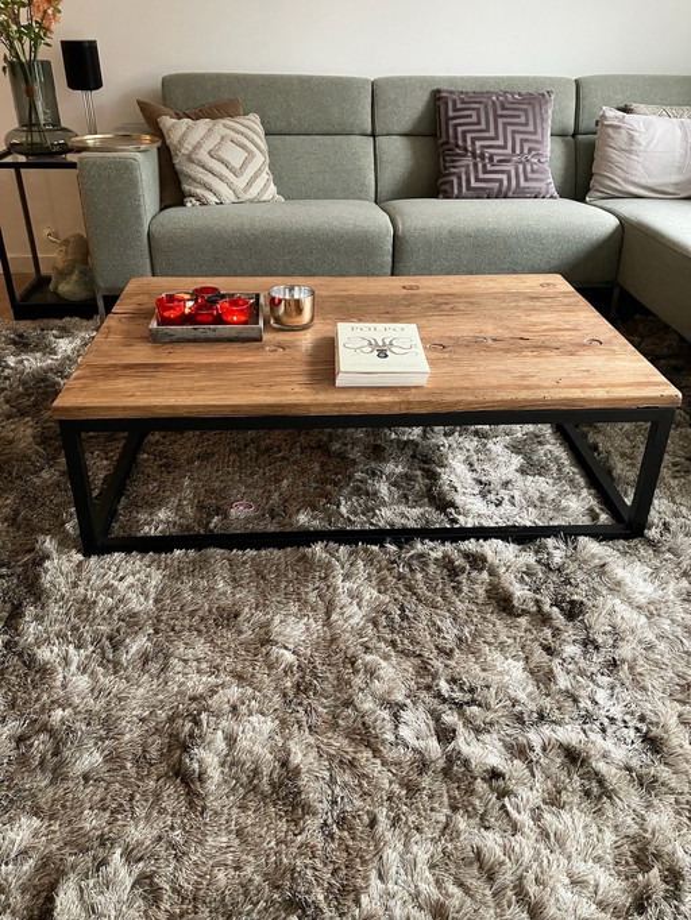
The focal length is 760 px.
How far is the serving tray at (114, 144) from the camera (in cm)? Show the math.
Edges: (69, 143), (161, 142)
Physical size ~ 34.4 cm
Size in pixels = sqrt((161 - 69)**2 + (143 - 142)**2) = 92 px
Distance from the camera = focal length * physical size / size in pixels = 760 * 34.4 / 92 = 284.2 cm
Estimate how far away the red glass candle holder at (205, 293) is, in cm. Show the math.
Edges: (191, 292), (220, 291)
Physical size ~ 7.2 cm
Size in pixels = sqrt((220 - 191)**2 + (292 - 291)**2) = 29 px
Distance from the camera = focal length * physical size / size in pixels = 760 * 7.2 / 29 = 188.7 cm
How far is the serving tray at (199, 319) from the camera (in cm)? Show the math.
Edges: (151, 319), (263, 317)
Physical size ~ 25.2 cm
Size in pixels = sqrt((263 - 151)**2 + (319 - 317)**2) = 112 px
Distance from the camera = focal length * physical size / size in pixels = 760 * 25.2 / 112 = 171.0 cm
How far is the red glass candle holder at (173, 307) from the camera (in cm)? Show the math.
Edges: (171, 293), (171, 326)
Physical size ~ 7.4 cm
Size in pixels = 326 - 293 = 33 px
Distance from the camera = focal length * physical size / size in pixels = 760 * 7.4 / 33 = 170.4 cm
